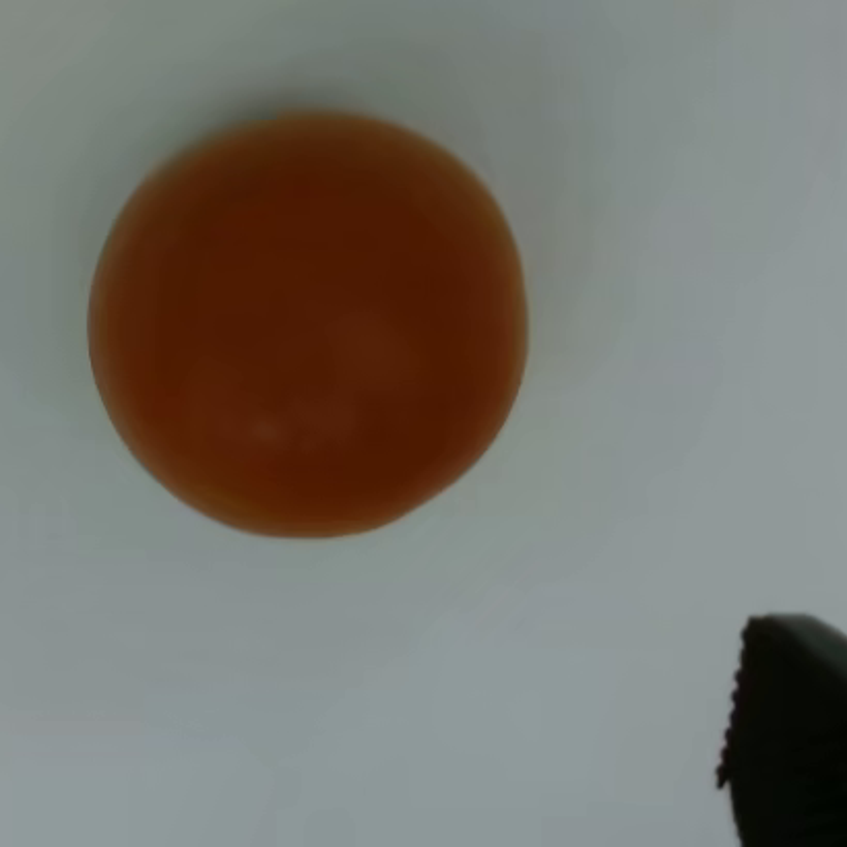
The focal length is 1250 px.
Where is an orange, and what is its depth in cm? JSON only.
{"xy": [306, 308], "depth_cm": 17.6}
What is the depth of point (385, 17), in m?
0.215
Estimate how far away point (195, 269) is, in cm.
18.3
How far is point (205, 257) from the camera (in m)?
0.183
